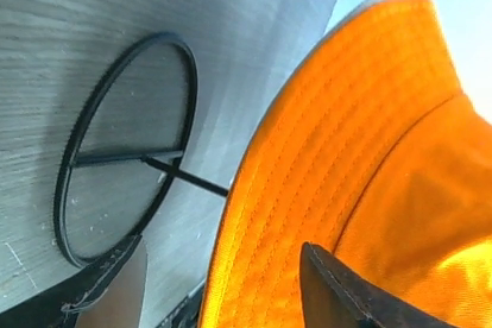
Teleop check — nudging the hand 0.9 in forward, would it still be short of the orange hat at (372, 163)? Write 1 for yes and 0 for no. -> 1
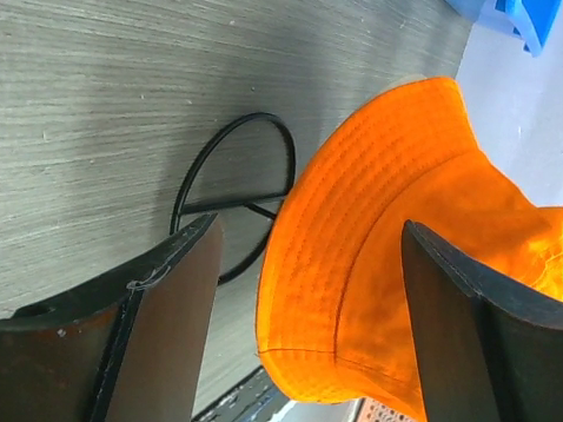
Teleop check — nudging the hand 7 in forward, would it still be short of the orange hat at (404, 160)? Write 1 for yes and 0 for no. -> 0
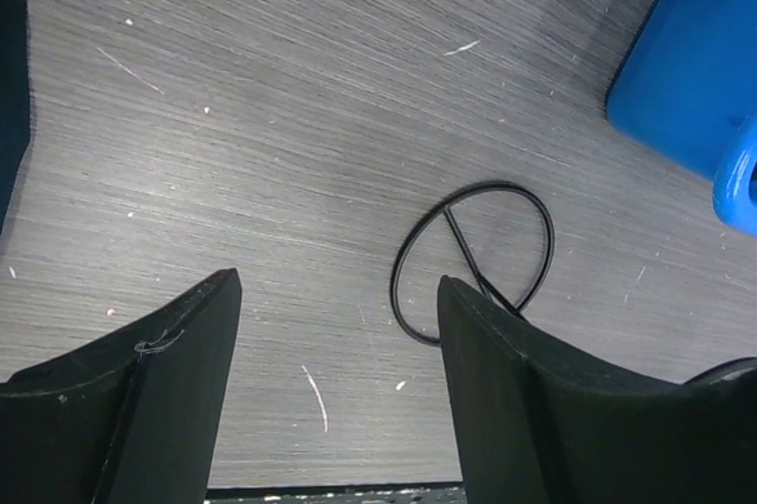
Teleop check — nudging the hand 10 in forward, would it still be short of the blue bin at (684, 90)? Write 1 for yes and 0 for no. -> 0
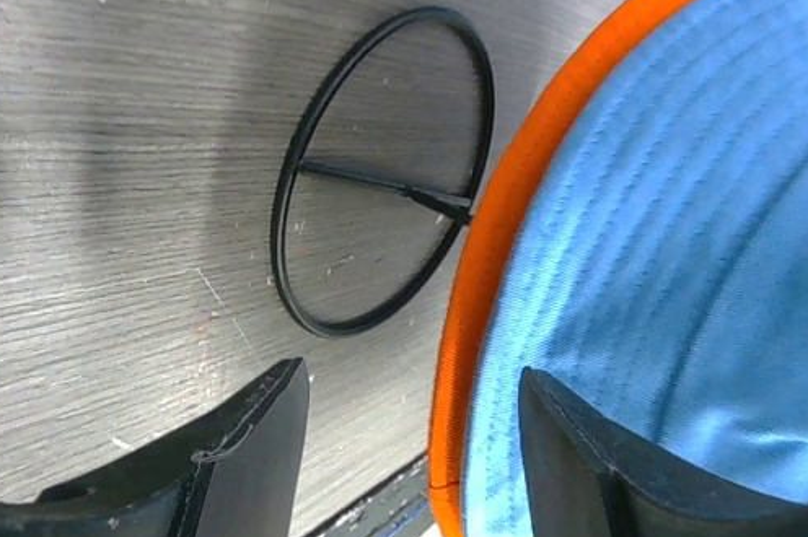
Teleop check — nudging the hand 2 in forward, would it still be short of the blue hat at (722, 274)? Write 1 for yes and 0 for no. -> 0
